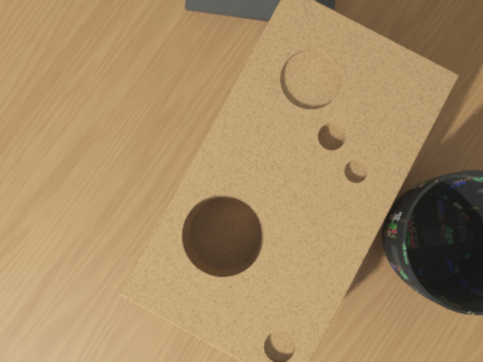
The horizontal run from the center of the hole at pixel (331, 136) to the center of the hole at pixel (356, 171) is 0.022 meters.
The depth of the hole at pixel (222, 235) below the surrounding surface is 0.038 meters.
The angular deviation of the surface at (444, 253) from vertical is 90 deg.
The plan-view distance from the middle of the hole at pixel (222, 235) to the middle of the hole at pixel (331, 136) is 0.075 meters.
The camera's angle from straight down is 4 deg.
